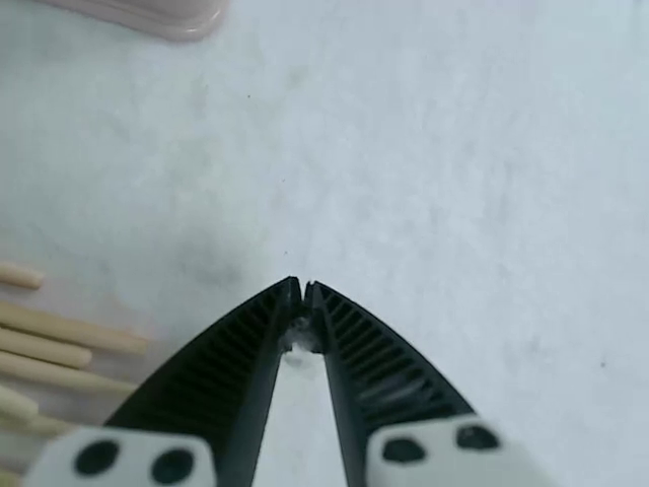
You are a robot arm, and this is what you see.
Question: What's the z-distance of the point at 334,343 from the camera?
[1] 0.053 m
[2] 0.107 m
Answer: 2

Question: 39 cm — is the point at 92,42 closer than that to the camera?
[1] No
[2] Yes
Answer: 2

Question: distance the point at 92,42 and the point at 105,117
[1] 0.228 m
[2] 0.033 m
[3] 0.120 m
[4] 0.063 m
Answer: 2

